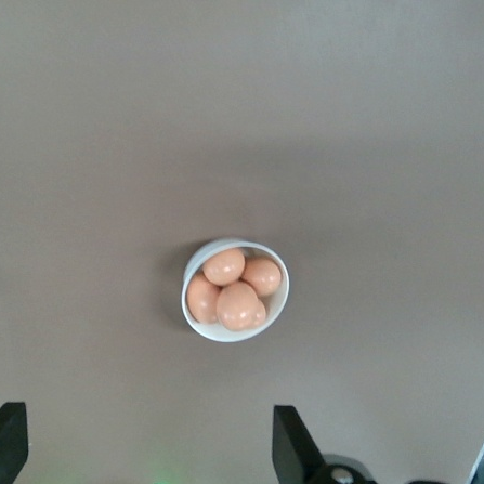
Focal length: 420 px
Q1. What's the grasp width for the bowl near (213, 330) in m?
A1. 0.114 m.

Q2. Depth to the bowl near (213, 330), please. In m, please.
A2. 0.461 m.

